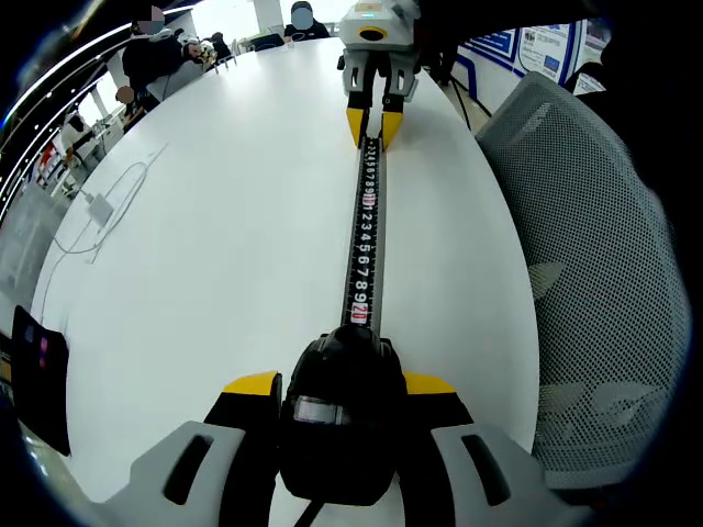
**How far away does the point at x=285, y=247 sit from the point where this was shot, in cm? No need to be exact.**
19

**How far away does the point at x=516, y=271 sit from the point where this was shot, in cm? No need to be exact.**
17

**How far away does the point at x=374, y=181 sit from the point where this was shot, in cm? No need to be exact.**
22

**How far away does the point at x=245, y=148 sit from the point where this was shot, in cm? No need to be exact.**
28

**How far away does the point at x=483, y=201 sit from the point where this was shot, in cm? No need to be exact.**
21

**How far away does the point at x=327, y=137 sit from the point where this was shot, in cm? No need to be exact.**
27

